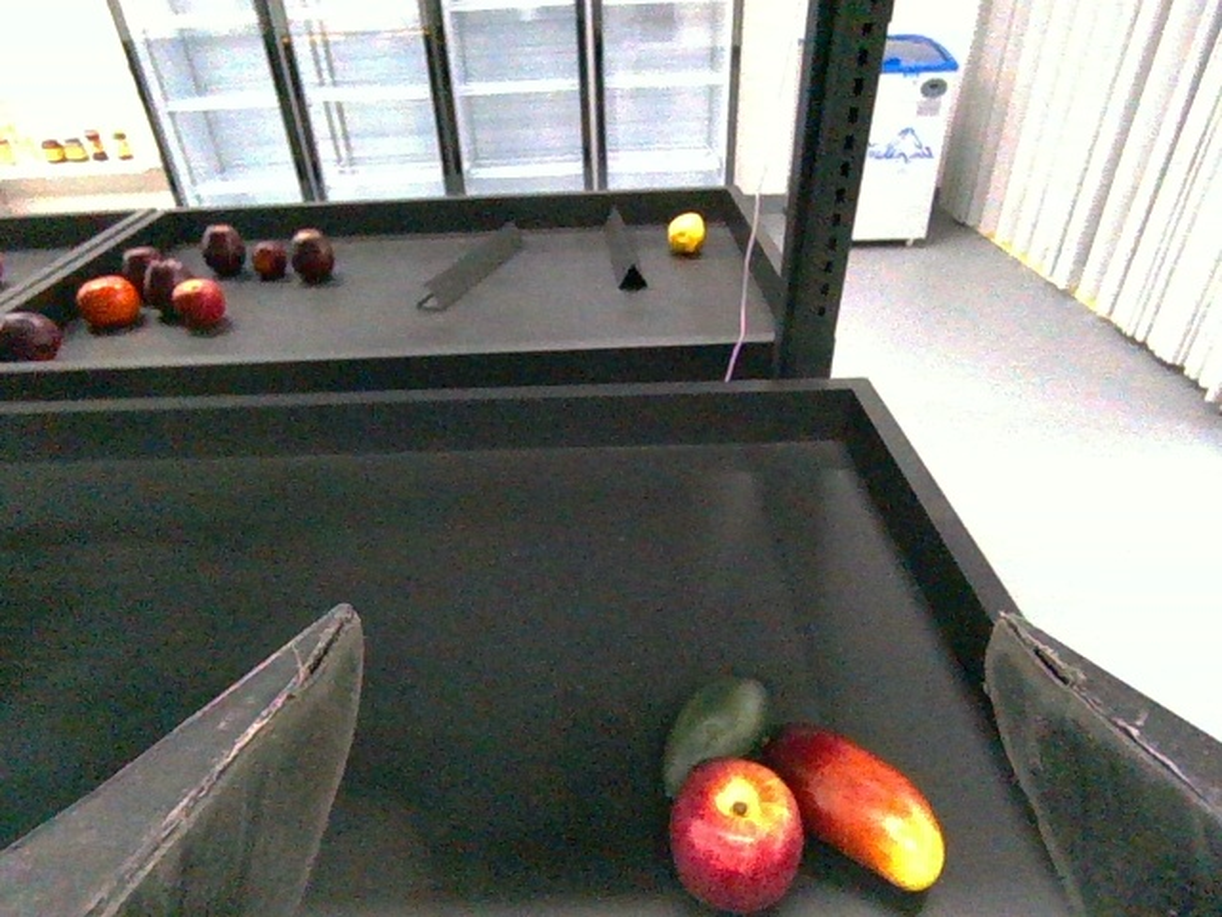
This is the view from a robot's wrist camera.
> At which pixel can you see a red-orange fruit, and how far away, in centimetres?
(860, 805), 46.1 cm
> Find the avocado. Give the pixel, then the depth in centimetres.
(716, 730), 51.0 cm
